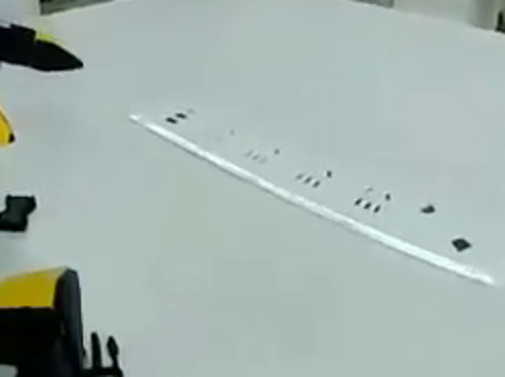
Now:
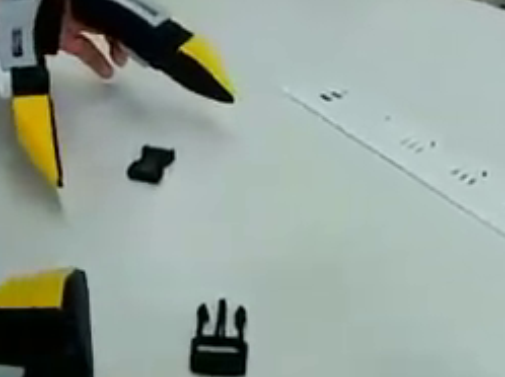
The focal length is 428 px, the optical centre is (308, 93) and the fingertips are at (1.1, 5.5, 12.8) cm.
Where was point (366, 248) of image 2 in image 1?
[220, 265]
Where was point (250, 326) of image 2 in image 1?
[122, 354]
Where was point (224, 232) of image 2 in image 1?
[89, 269]
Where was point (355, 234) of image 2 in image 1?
[209, 252]
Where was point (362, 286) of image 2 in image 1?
[221, 302]
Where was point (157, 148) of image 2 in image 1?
[19, 197]
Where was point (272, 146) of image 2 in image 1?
[126, 176]
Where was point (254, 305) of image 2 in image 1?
[125, 335]
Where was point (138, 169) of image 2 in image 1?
[4, 219]
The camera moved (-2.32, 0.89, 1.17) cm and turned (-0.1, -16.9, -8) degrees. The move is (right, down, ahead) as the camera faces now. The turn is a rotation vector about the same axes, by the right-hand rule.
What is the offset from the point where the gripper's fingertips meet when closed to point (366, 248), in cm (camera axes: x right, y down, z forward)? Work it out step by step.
In image 1: (220, 265)
Lens distortion: too large to triangulate
Depth ≈ 18.7 cm
Right of the camera ≈ 2.6 cm
Down from the camera ≈ 7.2 cm
Offset = (right, down, depth) − fingertips = (2.6, 7.2, 18.7) − (1.1, 5.5, 12.8) = (1.5, 1.7, 5.9) cm
Is that point where the fingertips would close? no
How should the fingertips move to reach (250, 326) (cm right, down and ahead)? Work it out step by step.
In image 1: (122, 354)
Lens distortion: too large to triangulate
Depth ≈ 14.3 cm
Right of the camera ≈ -2.2 cm
Down from the camera ≈ 8.8 cm
Offset = (right, down, depth) − fingertips = (-2.2, 8.8, 14.3) − (1.1, 5.5, 12.8) = (-3.3, 3.3, 1.5) cm
Is that point where the fingertips would close? no
